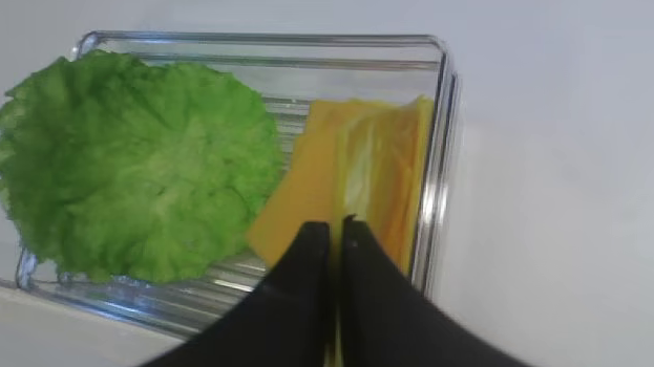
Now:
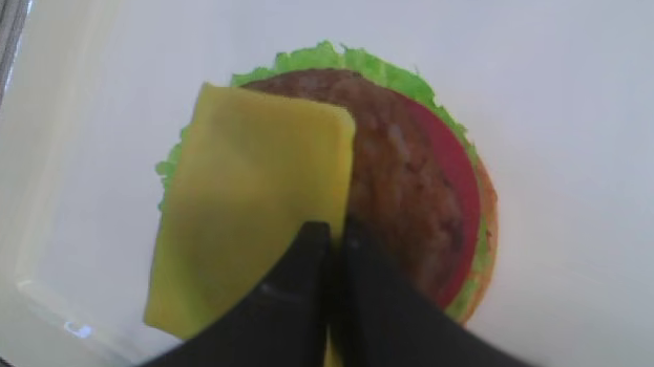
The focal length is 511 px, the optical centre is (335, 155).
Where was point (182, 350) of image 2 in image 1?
on the gripper
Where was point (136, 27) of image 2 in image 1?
out of view
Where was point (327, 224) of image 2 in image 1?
on the gripper
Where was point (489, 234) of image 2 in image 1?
out of view
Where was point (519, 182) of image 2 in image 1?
out of view
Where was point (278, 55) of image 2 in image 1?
out of view
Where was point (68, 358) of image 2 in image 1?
out of view
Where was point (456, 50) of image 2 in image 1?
out of view
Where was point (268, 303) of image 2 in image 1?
on the gripper
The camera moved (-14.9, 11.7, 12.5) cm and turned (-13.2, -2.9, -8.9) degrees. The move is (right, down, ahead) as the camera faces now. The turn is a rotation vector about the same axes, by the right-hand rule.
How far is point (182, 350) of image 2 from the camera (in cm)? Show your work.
Match in image 1: it moves with the camera, so can't triangulate
Depth ~ 6.5 cm
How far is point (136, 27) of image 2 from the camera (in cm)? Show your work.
Match in image 1: out of view, so can't triangulate
Depth ~ 24.1 cm
